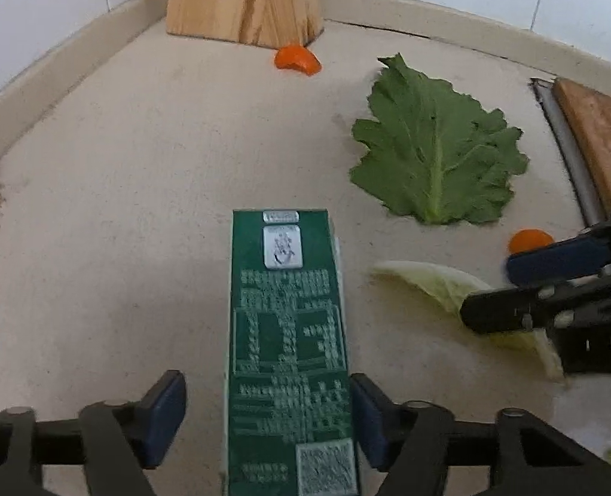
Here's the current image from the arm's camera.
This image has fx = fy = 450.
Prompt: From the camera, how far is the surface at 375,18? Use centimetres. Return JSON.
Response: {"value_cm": 46.2}

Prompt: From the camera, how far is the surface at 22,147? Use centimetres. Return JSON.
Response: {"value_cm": 29.2}

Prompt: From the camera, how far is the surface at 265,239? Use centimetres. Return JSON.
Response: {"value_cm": 16.1}

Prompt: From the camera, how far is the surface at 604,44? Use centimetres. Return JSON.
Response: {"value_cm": 41.0}

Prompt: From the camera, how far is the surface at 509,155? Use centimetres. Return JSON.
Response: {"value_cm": 31.0}

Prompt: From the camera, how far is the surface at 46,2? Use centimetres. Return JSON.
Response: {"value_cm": 30.0}

